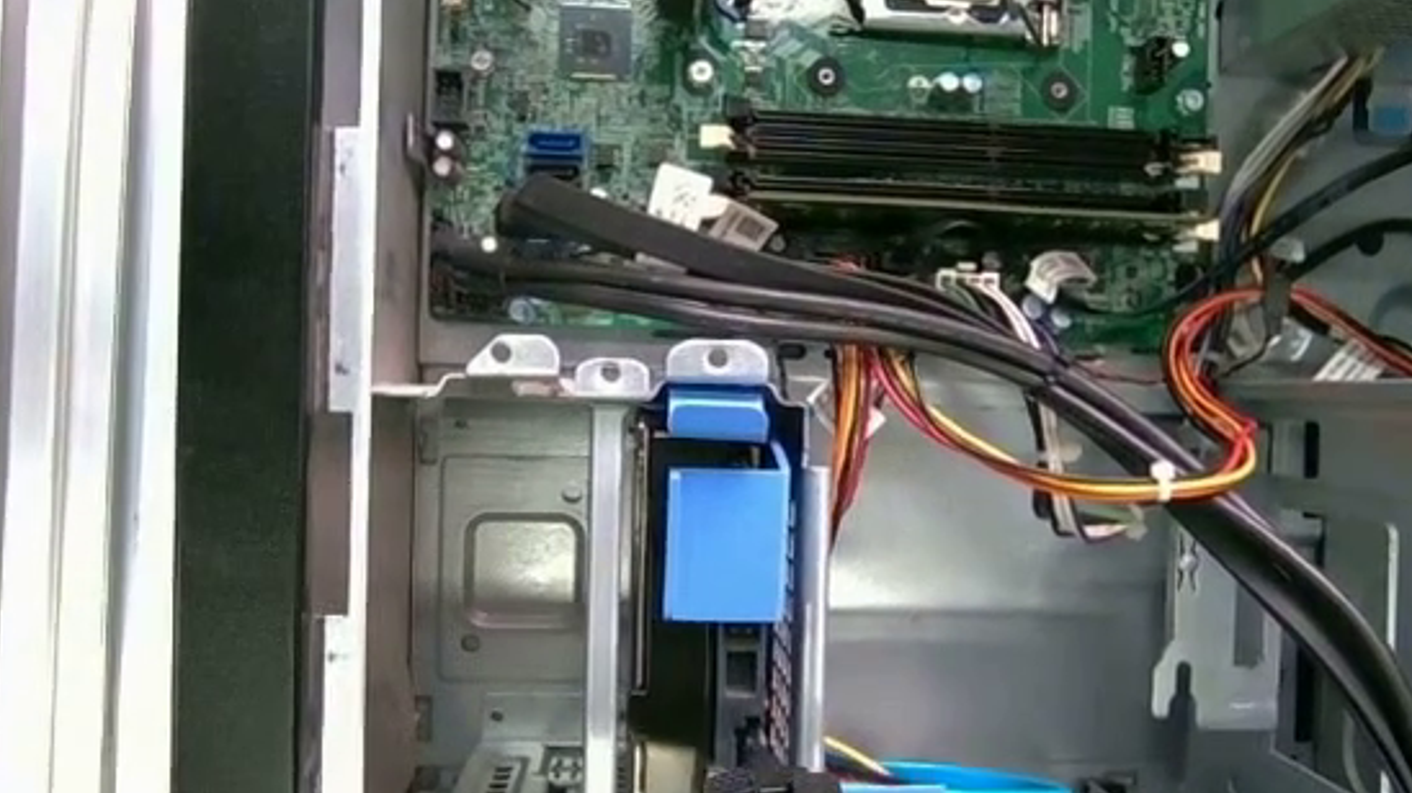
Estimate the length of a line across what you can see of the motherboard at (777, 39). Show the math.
True size ≈ 24.5 cm
Edges: (432, 36), (1208, 44)
Apparent size = sqrt((1208 - 432)^2 + (44 - 36)^2) = 776 px
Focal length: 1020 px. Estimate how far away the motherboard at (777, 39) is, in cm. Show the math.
Depth = focal length * true size / apparent size = 1020 * 24.5 / 776 = 32.2 cm
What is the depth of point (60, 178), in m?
0.316
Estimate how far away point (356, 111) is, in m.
0.159
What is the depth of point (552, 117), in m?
0.309
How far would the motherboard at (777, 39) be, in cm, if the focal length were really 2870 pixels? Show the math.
Depth = focal length * true size / apparent size = 2870 * 24.5 / 776 = 90.6 cm
